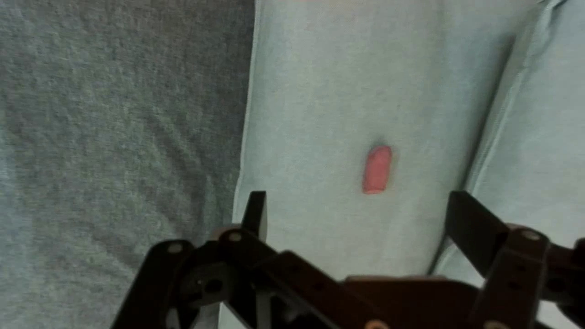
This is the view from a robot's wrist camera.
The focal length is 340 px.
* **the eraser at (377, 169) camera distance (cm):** 35.8
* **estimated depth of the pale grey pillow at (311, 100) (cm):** 33.2
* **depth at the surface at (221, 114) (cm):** 51.6
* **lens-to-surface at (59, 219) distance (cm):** 58.6
